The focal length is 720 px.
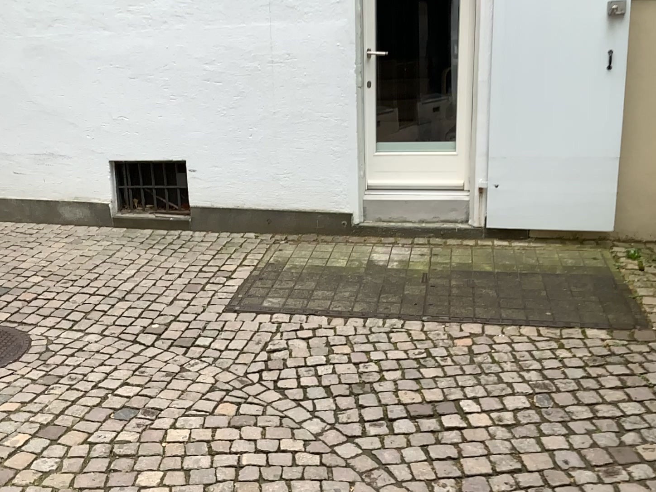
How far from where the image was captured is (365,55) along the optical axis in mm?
4870

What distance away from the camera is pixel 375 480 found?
2.53m

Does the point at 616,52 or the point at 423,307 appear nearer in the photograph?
the point at 423,307

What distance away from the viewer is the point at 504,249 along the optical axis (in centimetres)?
470

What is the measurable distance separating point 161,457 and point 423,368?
126 cm

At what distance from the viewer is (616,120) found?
178 inches

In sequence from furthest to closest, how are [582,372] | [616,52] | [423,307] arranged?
[616,52]
[423,307]
[582,372]

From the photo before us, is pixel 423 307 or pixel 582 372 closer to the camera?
pixel 582 372

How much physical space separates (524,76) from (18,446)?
3545mm

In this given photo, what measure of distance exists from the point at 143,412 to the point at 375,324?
1.33 m

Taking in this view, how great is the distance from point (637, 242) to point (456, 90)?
1.54 meters

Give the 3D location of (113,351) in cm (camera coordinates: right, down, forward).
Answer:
(-106, 52, 352)

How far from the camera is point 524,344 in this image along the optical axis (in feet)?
11.4

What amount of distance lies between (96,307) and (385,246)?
190 cm

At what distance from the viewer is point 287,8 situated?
482 cm

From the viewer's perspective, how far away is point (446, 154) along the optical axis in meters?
5.00

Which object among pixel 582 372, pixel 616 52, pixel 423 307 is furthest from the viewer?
pixel 616 52

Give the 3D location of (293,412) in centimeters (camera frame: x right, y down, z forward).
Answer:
(-14, 68, 297)

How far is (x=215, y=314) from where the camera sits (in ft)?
13.0

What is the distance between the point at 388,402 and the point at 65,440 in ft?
4.24

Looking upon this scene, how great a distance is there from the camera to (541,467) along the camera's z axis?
2.58m

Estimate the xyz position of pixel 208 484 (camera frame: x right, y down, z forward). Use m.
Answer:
(-0.41, 0.81, 2.47)
